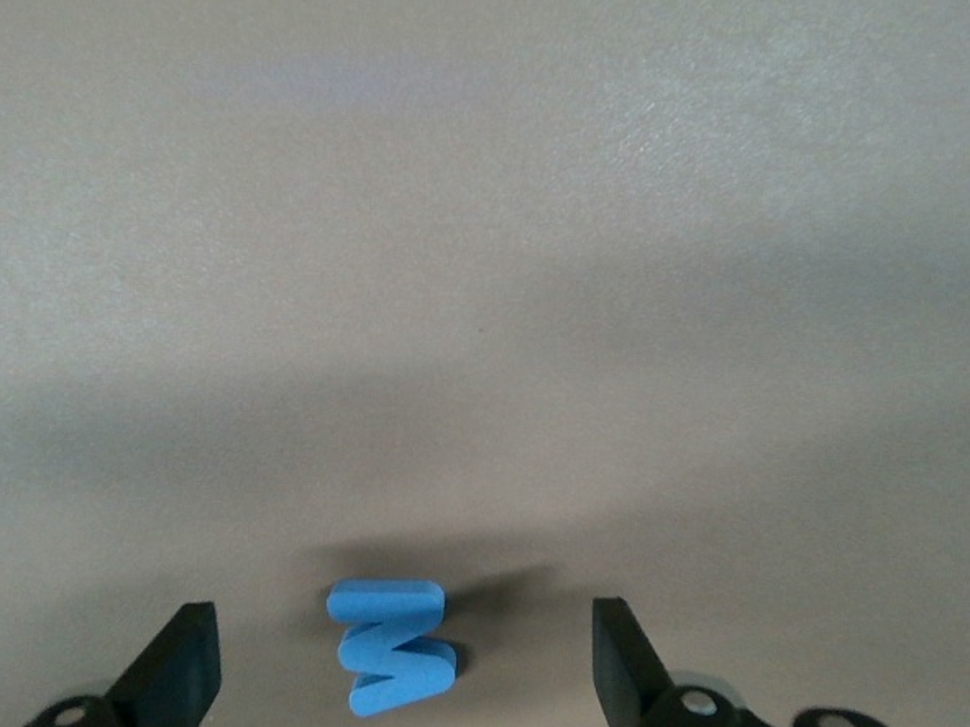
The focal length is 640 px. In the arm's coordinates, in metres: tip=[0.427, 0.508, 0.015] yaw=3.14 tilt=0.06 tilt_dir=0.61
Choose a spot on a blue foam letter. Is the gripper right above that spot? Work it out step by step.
Blue foam letter: pixel (406, 668)
Spot straight below the gripper: (410, 589)
Gap right in the image ≈ -0.002 m
Gap up in the image ≈ -0.024 m
Image right, in the arm's axes = (cos(yaw), sin(yaw)) = (cos(3.14), sin(3.14)) = (-1.000, 0.002)
Image up, in the arm's axes = (-sin(yaw), cos(yaw)) = (-0.002, -1.000)
Move = gap right × image right + gap up × image up = -0.002 × (-1.000, 0.002) + (-0.024) × (-0.002, -1.000) = (0.002, 0.024) m
New position = tip + move = (0.427, 0.508) + (0.002, 0.024) = (0.429, 0.532) m
Length of the move = √(0.002² + 0.024²) = 0.024 m
Lined up (within 0.02 m)? 0.024 ≥ 0.02, so no
